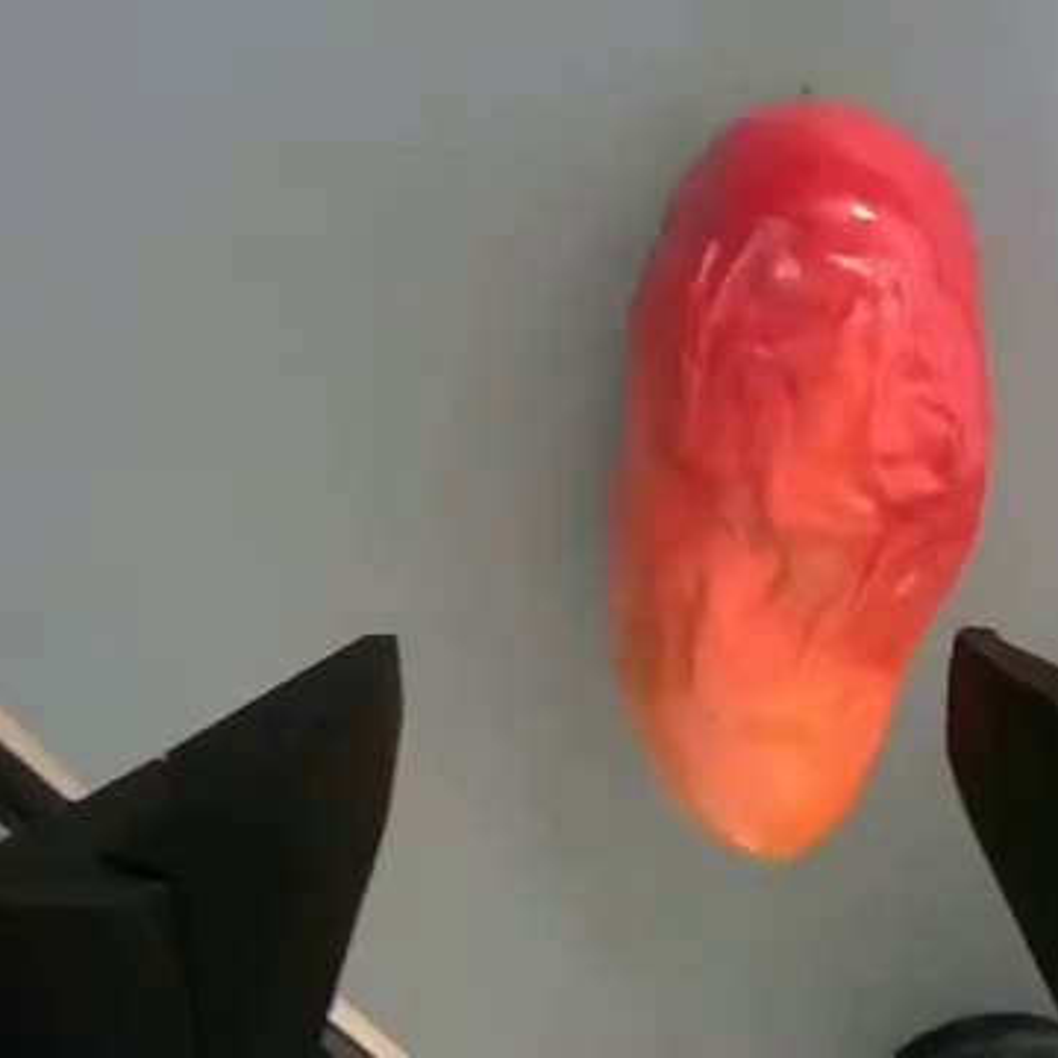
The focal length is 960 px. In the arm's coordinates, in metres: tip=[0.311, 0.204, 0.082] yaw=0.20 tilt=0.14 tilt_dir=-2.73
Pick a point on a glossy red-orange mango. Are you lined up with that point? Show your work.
Glossy red-orange mango: at (800, 589)
Where the gripper would land: (710, 547)
Offset right in the image ≈ 0.013 m
Offset up in the image ≈ -0.005 m
Image right, in the arm's axes = (cos(yaw), sin(yaw)) = (cos(0.20), sin(0.20)) = (0.980, 0.199)
Image up, in the arm's axes = (-sin(yaw), cos(yaw)) = (-0.199, 0.980)
Move = offset right · image right + offset up · image up = 0.013 · (0.980, 0.199) + (-0.005) · (-0.199, 0.980) = (0.014, -0.002) m
Goal = tip + move = (0.311, 0.204) + (0.014, -0.002) = (0.325, 0.202) m
Distance to move = √(0.014² + (-0.002)²) = 0.014 m
Lined up (within 0.02 m)? 0.014 < 0.02, so yes
